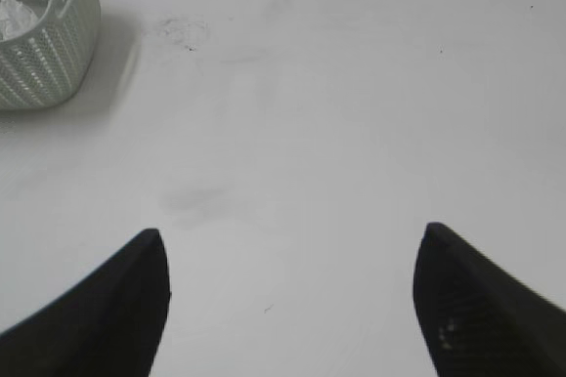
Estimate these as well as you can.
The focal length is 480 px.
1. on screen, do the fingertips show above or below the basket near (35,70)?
below
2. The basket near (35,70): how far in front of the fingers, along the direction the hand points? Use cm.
25.2
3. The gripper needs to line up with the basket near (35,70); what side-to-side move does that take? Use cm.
18.3 to the left
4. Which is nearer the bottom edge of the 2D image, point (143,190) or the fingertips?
the fingertips
